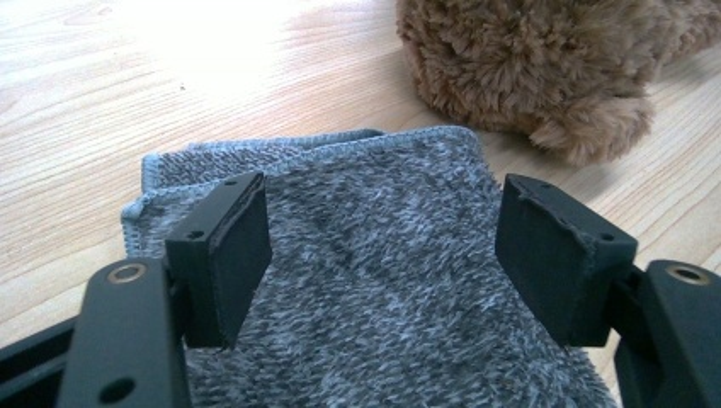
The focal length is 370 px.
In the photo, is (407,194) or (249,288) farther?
(407,194)

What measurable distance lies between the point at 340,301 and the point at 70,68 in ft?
0.643

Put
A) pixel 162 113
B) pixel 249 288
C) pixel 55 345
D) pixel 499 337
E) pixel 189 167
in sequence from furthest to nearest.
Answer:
pixel 162 113 > pixel 189 167 > pixel 499 337 > pixel 249 288 > pixel 55 345

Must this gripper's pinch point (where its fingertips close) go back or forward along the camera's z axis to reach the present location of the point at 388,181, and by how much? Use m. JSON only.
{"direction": "forward", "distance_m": 0.037}

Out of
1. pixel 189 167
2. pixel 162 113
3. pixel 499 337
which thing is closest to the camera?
pixel 499 337

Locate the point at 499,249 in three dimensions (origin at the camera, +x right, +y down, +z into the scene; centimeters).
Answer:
(3.9, 1.3, 10.4)

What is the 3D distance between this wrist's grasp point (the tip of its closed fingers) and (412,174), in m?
0.042

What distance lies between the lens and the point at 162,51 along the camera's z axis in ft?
0.693

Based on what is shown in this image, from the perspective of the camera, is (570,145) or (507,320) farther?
(570,145)

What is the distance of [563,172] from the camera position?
0.624 feet

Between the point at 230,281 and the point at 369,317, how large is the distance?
6.3 centimetres

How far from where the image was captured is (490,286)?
0.131 meters

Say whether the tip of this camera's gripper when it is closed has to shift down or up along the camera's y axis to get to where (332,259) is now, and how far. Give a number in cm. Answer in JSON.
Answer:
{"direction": "down", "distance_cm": 2.5}

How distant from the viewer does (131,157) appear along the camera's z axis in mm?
170

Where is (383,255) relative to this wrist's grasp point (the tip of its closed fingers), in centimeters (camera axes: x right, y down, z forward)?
(0.4, 2.4, 2.9)

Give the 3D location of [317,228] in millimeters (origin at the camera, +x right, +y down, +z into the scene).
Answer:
(-17, 9, 140)

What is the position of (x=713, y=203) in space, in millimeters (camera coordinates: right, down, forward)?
(181, -1, 188)

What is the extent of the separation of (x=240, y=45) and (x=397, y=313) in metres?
0.183

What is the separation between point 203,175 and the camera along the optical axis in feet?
0.500

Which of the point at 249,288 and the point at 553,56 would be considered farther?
the point at 553,56

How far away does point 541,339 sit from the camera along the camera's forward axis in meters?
0.123

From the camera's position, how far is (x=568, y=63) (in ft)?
0.537

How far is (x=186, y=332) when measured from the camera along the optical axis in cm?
7.4

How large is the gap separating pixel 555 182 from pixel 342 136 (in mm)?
109

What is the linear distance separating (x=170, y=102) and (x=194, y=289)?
15.2 cm

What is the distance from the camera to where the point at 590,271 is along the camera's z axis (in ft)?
0.232

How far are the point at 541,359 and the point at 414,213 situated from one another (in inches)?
2.53
